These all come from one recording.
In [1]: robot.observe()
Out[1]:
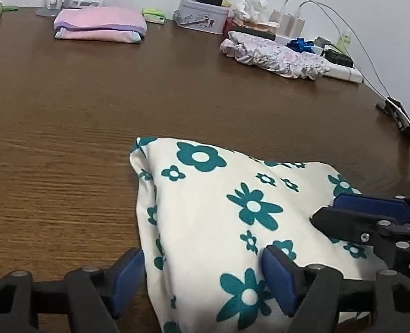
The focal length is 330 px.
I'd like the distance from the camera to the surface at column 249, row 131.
around 36.5 centimetres
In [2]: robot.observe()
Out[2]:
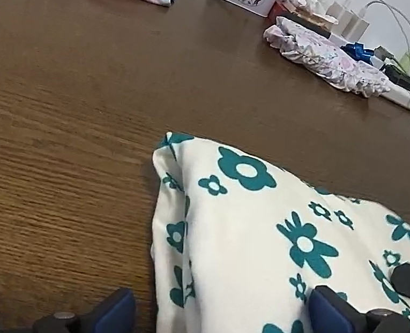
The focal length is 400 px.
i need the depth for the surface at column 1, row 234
around 17.0 centimetres
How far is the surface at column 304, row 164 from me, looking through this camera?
around 34.6 centimetres
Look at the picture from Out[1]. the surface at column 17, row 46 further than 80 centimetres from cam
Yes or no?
no
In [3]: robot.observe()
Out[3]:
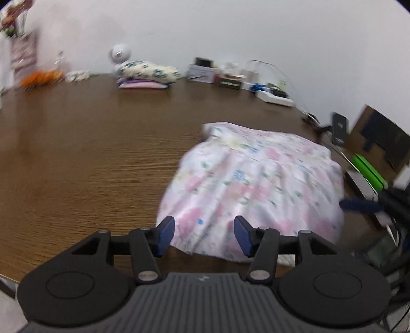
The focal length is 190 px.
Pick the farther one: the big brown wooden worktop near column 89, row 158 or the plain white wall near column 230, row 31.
the plain white wall
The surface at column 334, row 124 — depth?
around 40.7 centimetres
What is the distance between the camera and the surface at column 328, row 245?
around 7.5 centimetres
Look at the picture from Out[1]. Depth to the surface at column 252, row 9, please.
around 68.4 centimetres
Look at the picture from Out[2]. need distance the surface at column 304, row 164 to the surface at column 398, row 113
around 38.2 centimetres
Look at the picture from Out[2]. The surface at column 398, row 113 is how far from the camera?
around 62.6 centimetres
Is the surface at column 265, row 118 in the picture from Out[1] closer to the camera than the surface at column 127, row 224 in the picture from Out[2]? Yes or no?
no
